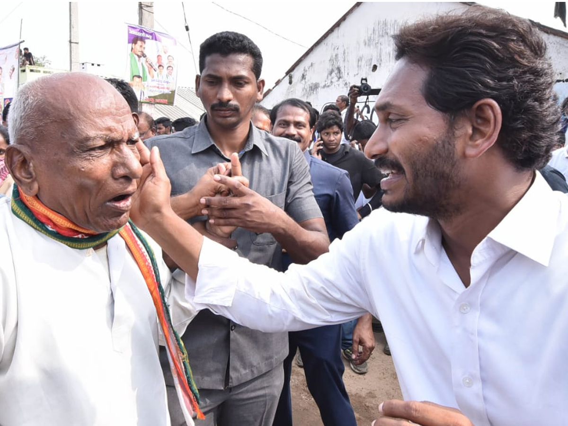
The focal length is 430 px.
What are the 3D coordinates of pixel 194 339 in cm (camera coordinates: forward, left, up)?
(192, 40, -57)

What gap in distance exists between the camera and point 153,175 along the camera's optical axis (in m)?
1.66

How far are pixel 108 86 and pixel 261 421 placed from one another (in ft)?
5.55

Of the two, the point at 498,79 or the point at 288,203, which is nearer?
the point at 498,79

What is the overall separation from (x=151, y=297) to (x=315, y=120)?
354 centimetres

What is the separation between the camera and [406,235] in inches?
60.6

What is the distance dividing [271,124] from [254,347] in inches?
125

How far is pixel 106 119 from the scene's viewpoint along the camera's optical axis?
49.9 inches

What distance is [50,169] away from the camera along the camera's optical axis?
1228 millimetres

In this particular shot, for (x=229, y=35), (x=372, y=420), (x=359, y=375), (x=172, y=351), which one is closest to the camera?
(x=172, y=351)

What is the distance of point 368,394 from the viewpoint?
4.02 metres

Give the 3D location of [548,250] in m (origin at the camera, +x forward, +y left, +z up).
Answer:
(1.16, -0.71, -0.10)

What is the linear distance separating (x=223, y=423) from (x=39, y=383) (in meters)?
1.18

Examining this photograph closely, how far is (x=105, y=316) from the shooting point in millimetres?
1304

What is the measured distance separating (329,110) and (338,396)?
501 centimetres

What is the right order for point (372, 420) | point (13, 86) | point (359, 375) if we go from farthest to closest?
point (13, 86)
point (359, 375)
point (372, 420)

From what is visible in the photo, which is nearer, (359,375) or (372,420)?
(372,420)

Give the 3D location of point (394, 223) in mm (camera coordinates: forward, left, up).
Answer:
(1609, -412, -40)

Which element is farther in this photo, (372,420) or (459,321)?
(372,420)

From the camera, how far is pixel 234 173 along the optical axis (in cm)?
186

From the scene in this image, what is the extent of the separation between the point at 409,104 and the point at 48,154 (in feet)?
3.56

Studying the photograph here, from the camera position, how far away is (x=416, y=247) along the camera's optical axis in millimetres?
1459

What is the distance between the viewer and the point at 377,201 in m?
5.18
